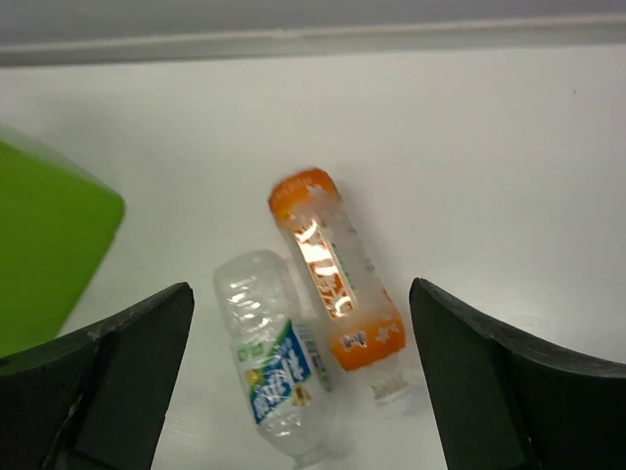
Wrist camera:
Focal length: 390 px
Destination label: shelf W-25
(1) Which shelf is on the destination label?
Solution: The destination label says shelf W-25.
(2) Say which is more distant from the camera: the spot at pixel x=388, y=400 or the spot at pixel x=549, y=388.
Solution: The spot at pixel x=388, y=400.
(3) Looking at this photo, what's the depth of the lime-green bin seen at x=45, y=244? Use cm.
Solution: Approx. 37.9 centimetres.
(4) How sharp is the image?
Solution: Soft and slightly blurry
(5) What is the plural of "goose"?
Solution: Geese
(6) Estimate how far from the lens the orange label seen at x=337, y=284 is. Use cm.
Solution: Approx. 32.1 centimetres.
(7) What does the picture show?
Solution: Two clear plastic bottles lie on a pale surface between dark gripper fingers, with a bright green object at the left edge.
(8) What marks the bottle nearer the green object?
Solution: It has a label with patches of green, blue and white.
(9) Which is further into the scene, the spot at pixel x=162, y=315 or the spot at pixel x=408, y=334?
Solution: The spot at pixel x=408, y=334.
